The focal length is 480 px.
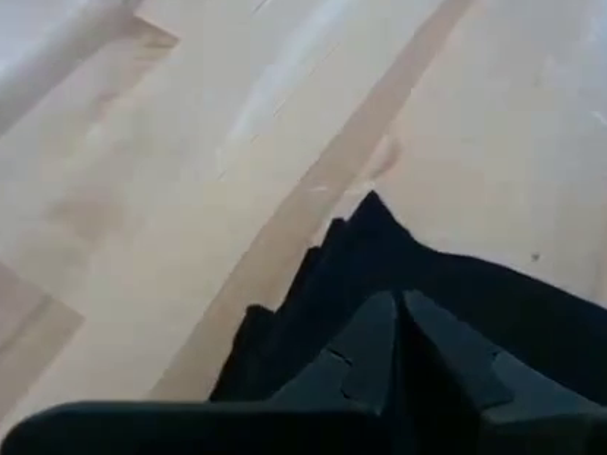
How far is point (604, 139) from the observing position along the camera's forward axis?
0.16m

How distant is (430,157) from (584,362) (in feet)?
0.27

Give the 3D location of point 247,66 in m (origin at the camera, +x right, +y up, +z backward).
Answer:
(-0.020, 0.061, -0.182)

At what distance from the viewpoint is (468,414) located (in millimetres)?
56

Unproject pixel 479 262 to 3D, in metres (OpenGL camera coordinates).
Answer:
(0.056, -0.011, -0.146)

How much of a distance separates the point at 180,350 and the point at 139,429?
0.355ft

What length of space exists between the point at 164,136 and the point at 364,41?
0.09 metres

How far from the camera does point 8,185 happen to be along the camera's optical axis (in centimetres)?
16.4

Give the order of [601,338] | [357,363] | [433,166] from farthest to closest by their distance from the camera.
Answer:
[433,166]
[601,338]
[357,363]

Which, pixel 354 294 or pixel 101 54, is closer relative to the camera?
pixel 354 294

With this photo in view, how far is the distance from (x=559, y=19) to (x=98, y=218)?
0.19 m

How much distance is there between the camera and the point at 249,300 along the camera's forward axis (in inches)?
5.69

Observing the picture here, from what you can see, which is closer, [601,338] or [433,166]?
[601,338]

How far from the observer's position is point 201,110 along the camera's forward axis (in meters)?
0.17

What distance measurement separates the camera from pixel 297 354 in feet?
0.45

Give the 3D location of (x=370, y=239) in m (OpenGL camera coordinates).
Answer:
(0.022, -0.004, -0.151)

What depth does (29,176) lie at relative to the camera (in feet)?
0.54

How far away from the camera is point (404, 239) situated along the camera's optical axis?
150 millimetres

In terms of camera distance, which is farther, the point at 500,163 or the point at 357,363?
the point at 500,163

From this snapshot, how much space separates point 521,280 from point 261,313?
3.19 inches

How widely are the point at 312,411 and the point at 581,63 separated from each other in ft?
0.65

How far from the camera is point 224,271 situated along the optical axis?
149mm

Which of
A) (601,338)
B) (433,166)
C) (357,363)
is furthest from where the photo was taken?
(433,166)
